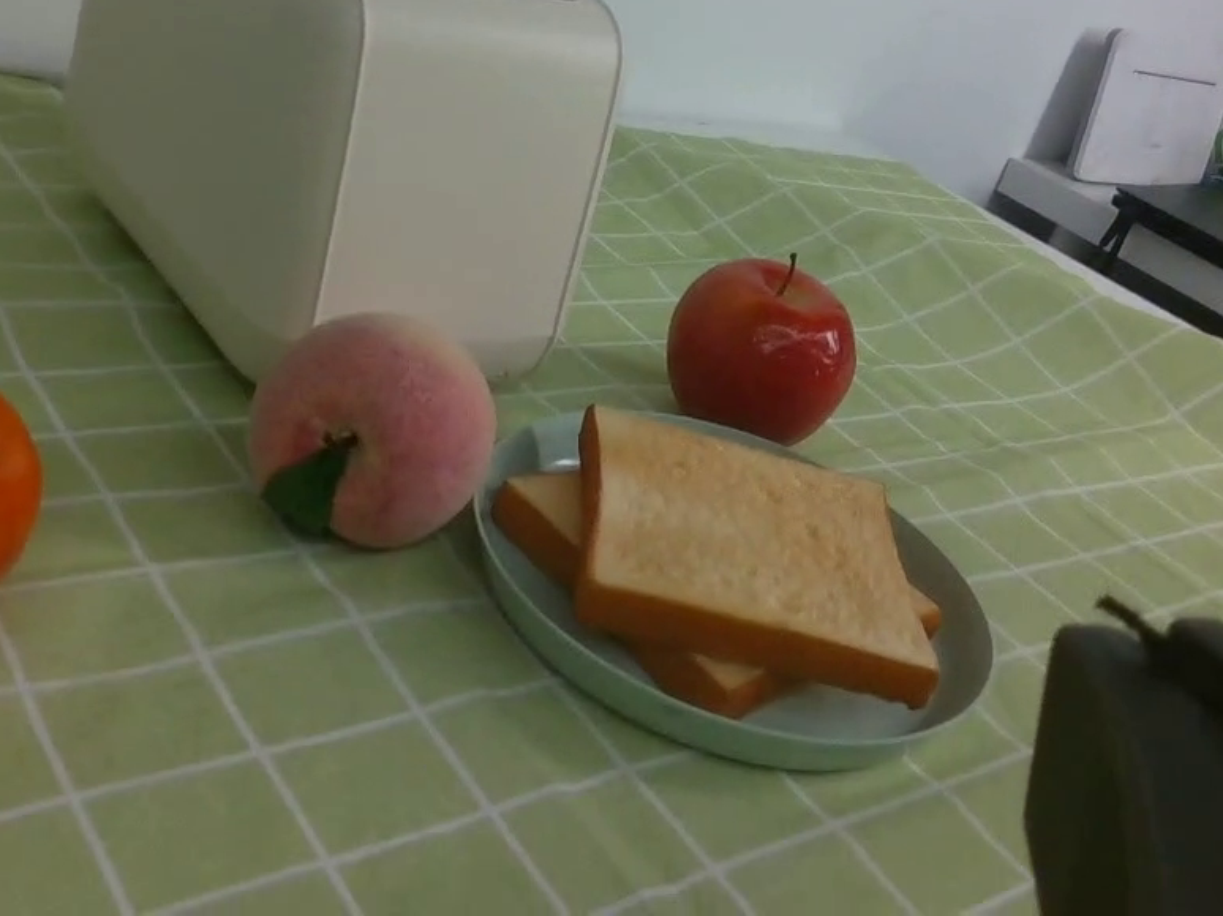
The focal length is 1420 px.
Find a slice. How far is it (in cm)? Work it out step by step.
Pixel: (743, 563)
Edges: (583, 515), (908, 591)
Size in pixels = sqrt((908 - 583)^2 + (591 - 515)^2) = 334 px
Actual size: about 11.0 cm
Distance from the camera = focal length * actual size / size in pixels = 1420 * 11.0 / 334 = 46.8 cm
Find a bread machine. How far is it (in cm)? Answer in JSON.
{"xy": [343, 81], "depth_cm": 44.7}
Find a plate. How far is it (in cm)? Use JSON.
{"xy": [827, 728], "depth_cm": 43.4}
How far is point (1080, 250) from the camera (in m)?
1.317
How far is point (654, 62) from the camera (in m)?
1.037
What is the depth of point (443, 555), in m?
0.459
